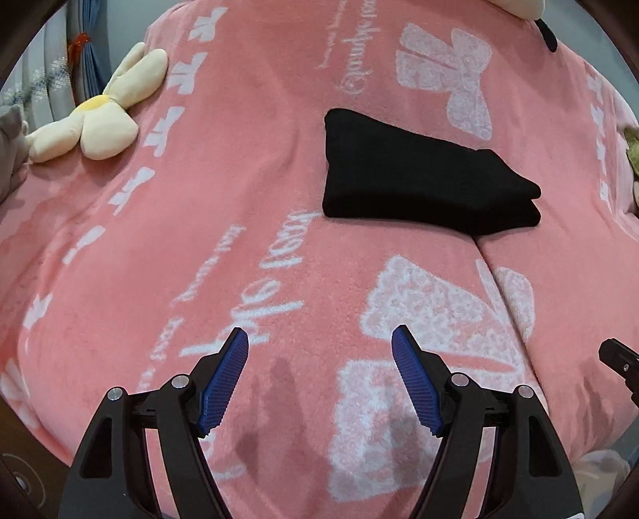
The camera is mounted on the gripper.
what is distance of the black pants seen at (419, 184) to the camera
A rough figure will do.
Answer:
Close to 0.26 metres.
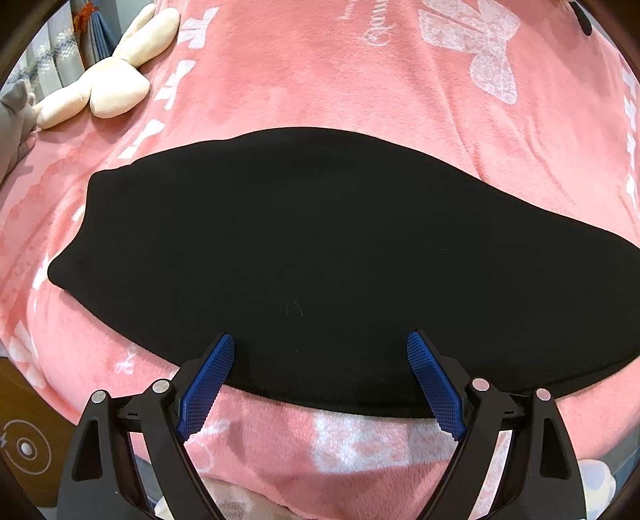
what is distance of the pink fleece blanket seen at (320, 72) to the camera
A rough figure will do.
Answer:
Close to 0.30 metres.
